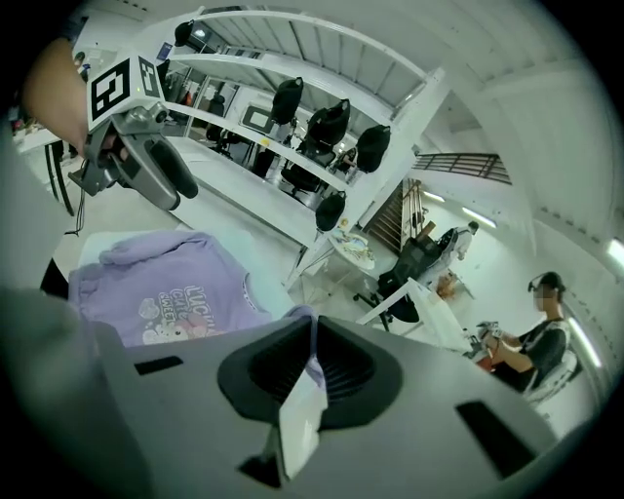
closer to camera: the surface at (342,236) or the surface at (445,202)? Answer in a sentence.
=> Of the surface at (342,236) and the surface at (445,202), the camera is closer to the surface at (342,236).
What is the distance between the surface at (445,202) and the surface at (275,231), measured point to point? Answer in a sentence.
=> The vector from the surface at (445,202) to the surface at (275,231) has a length of 5391 mm.
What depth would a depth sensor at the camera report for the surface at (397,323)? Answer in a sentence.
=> The camera is separated from the surface at (397,323) by 1778 mm.
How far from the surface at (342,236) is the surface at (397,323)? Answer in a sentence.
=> distance from the surface at (397,323) to the surface at (342,236) is roughly 1635 mm
